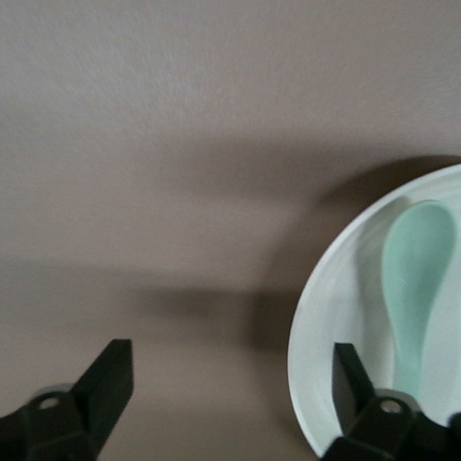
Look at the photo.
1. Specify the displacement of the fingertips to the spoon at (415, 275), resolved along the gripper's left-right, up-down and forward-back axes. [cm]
9.1cm to the right, 2.7cm up, 5.1cm forward
